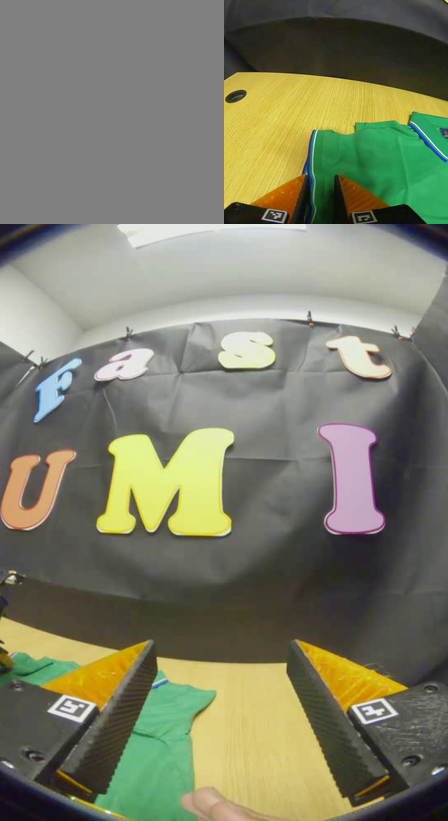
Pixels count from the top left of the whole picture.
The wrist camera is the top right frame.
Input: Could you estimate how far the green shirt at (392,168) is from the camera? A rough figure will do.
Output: Depth: 14 cm.
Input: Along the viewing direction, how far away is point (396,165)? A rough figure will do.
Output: Estimated at 14 cm.
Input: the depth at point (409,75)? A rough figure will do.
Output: That's 27 cm.
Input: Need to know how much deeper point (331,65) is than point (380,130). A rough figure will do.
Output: 10 cm behind.
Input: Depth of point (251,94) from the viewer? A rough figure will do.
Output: 26 cm.
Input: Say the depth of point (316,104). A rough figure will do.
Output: It's 25 cm away.
